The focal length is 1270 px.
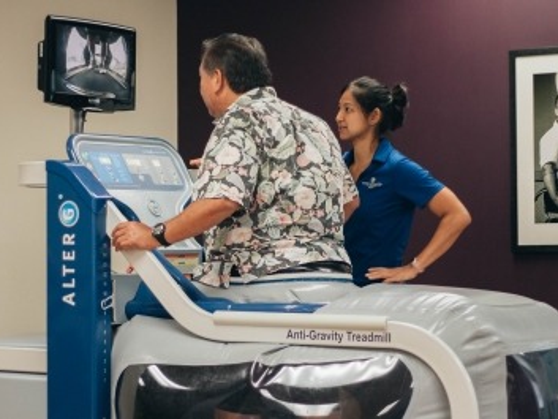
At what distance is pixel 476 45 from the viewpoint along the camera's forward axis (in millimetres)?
5762

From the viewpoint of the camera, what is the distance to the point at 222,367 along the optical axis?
9.56 feet

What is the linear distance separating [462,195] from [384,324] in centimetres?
310

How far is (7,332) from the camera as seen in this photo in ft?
17.6

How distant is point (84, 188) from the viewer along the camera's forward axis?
310cm

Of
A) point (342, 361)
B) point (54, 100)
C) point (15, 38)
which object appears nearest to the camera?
point (342, 361)

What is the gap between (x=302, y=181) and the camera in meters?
3.14

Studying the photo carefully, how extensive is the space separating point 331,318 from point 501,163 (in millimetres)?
3057

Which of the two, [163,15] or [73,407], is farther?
[163,15]

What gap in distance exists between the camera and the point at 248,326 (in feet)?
9.66

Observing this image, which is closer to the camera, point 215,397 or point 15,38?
point 215,397

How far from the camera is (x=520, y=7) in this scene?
5.68m

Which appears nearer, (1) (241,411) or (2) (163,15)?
(1) (241,411)

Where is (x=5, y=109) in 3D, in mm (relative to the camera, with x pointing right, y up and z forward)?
(-1145, 417, 5299)

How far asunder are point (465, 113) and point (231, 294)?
2.87 m

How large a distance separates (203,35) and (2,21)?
126cm

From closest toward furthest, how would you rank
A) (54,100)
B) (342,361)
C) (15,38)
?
(342,361) → (54,100) → (15,38)

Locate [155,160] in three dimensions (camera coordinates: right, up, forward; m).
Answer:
(-0.37, 0.15, 3.83)

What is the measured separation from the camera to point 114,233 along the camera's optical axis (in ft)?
10.1

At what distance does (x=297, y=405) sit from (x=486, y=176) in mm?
3145

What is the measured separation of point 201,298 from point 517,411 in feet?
2.66

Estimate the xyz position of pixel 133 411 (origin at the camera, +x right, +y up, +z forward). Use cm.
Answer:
(-35, -48, 302)

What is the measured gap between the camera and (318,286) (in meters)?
3.08
